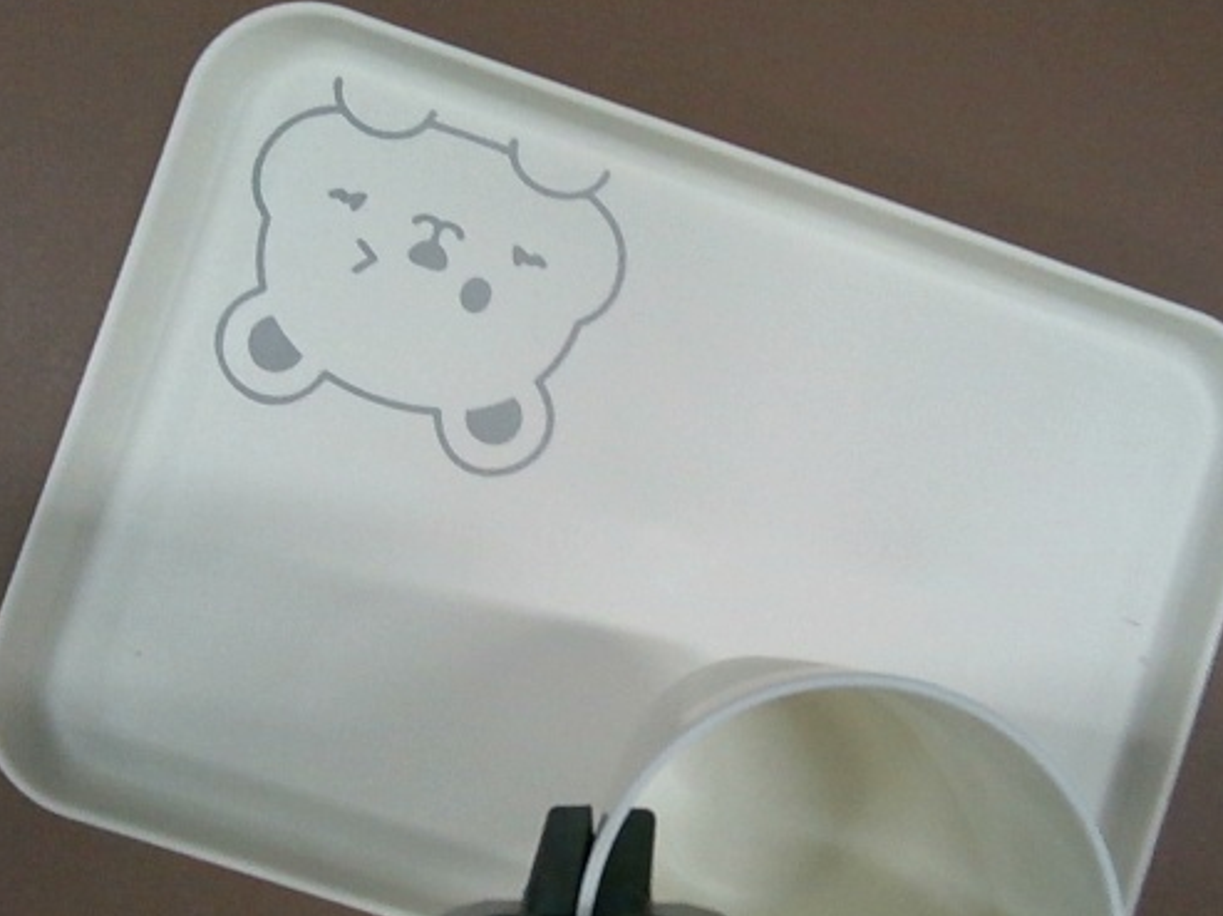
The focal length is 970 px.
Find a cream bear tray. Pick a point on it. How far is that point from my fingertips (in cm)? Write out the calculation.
Where the fingertips would meet: pixel (597, 898), depth ≈ 16.4 cm
Cream bear tray: pixel (509, 400), depth ≈ 26.0 cm
Ahead = object depth − fingertip depth = 26.0 − 16.4 = 9.6 cm
Right of the fingertips ≈ -3.0 cm
Down from the fingertips ≈ -9.8 cm
Straight-line distance = √(ahead² + right² + down²) = √(9.6² + (-3.0)² + (-9.8)²) = 14.0 cm
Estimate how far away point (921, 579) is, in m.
0.265
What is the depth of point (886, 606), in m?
0.264
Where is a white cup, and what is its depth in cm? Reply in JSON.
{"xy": [867, 810], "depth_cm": 21.1}
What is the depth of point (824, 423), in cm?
26.4
